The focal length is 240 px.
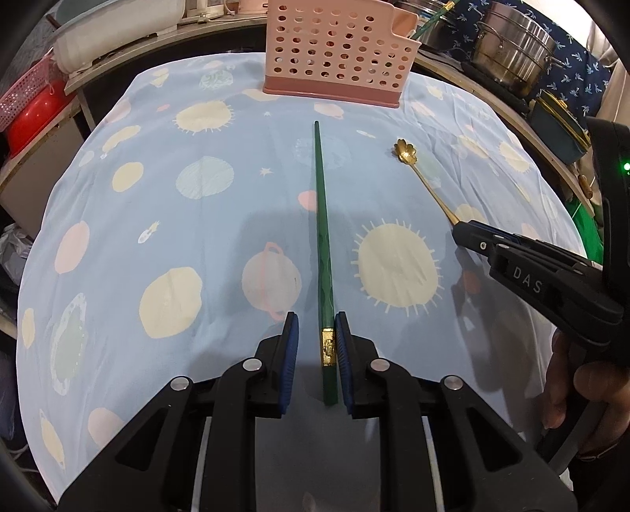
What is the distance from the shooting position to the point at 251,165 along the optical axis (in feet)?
0.596

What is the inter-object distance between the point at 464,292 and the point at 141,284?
0.716ft

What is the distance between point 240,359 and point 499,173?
1.142ft

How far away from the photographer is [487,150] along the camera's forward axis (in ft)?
0.870

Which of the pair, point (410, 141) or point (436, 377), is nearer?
point (436, 377)

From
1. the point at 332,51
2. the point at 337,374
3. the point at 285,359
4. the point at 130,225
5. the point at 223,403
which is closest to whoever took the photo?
the point at 223,403

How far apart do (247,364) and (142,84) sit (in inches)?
17.18

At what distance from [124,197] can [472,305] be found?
0.928 ft

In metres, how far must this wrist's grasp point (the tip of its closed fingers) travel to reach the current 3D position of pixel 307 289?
0.018

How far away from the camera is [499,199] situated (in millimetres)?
213

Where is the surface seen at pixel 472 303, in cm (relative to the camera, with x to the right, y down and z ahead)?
(11.4, 3.5, 14.8)

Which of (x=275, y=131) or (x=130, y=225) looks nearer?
(x=130, y=225)

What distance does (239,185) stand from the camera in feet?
0.556

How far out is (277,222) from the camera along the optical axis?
0.517 feet

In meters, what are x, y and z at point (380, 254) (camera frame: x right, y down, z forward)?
(0.043, -0.001, 0.156)

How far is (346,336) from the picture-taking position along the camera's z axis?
9.7cm

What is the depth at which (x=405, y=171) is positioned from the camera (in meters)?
0.204

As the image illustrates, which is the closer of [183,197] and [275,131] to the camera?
[183,197]

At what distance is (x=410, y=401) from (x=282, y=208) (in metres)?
0.139

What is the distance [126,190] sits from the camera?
0.153 m

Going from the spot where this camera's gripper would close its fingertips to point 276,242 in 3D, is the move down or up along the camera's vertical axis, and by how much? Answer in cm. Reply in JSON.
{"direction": "up", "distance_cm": 4.3}

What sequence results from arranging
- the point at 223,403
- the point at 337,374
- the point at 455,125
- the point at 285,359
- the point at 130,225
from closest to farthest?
the point at 223,403 → the point at 285,359 → the point at 337,374 → the point at 130,225 → the point at 455,125

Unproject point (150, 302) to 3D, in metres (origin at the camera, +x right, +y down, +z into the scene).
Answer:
(-0.098, 0.028, 0.118)

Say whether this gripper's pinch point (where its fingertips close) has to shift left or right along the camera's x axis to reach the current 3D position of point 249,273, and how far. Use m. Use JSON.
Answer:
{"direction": "left", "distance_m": 0.038}

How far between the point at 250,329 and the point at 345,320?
51 mm

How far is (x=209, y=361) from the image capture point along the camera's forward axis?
4.29 inches

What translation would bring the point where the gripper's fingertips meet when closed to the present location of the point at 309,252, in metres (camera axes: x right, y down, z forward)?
(-0.004, -0.037, 0.020)
